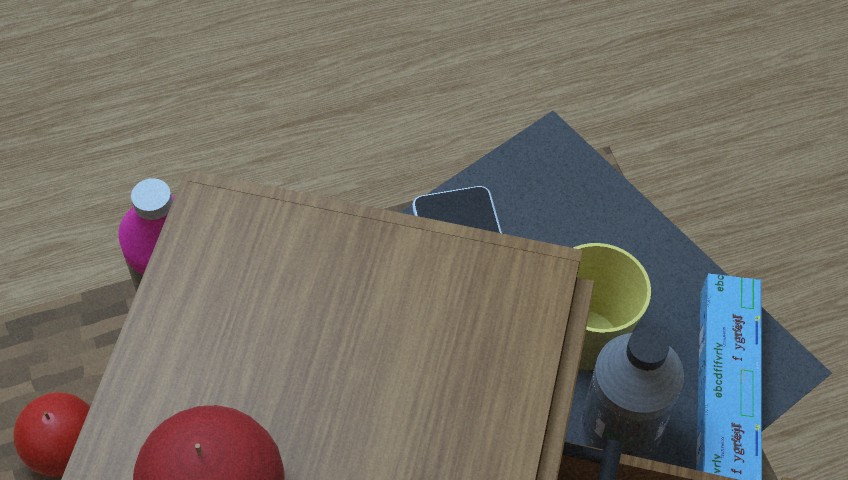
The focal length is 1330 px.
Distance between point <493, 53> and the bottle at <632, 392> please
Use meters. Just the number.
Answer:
1.38
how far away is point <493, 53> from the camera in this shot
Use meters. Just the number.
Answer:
2.31
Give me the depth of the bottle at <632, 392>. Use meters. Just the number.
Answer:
1.00
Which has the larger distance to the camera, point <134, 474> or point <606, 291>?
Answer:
point <606, 291>
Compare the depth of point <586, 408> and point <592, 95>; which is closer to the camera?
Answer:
point <586, 408>
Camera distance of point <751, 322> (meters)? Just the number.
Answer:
1.13
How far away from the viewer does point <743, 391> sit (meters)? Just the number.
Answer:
1.09
